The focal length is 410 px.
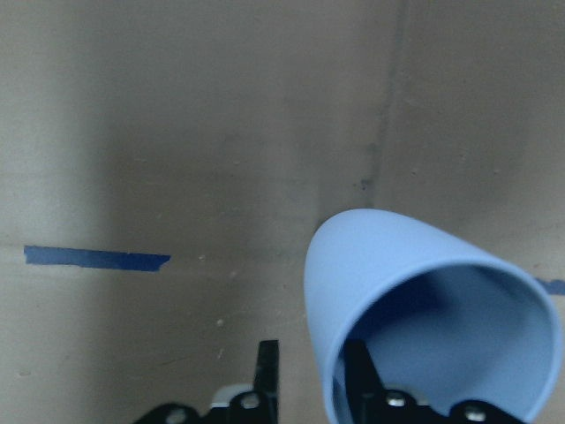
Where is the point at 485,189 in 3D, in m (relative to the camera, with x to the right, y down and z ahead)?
(0.109, -0.012, 0.223)

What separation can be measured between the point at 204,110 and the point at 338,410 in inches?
5.66

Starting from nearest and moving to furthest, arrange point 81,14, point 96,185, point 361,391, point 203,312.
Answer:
1. point 361,391
2. point 81,14
3. point 96,185
4. point 203,312

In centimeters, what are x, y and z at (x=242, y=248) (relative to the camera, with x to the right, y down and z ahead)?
(-2.4, 2.0, 22.1)

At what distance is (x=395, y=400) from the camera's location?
0.365 feet

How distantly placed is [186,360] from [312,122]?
0.502ft

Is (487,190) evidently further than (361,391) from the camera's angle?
Yes

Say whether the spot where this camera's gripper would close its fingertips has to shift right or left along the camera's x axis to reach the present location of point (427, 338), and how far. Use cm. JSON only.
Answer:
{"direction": "right", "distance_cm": 5.4}

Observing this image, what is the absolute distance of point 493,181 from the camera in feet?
0.728

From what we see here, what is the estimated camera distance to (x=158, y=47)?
190 mm

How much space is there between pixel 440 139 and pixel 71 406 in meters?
0.259

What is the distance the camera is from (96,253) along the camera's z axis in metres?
0.215

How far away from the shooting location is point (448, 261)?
122mm

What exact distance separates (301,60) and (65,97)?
4.46 inches

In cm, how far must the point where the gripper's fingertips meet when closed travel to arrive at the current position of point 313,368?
9.4

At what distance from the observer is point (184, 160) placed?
205mm

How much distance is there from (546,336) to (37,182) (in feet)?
0.745

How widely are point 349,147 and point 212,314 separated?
4.69 inches

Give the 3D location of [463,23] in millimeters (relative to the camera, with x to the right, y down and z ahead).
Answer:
(86, -91, 198)

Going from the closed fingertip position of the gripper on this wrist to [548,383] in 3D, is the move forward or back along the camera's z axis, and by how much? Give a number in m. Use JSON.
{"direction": "back", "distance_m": 0.027}

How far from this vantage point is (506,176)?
8.73 inches

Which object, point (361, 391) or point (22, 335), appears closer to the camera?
point (361, 391)

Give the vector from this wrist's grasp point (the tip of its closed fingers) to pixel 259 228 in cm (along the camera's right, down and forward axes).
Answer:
(-2.6, -4.9, 5.8)

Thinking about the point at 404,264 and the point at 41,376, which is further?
the point at 41,376

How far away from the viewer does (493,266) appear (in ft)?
0.441

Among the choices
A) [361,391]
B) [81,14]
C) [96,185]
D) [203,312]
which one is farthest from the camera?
[203,312]

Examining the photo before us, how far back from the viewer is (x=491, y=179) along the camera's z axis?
0.222 metres
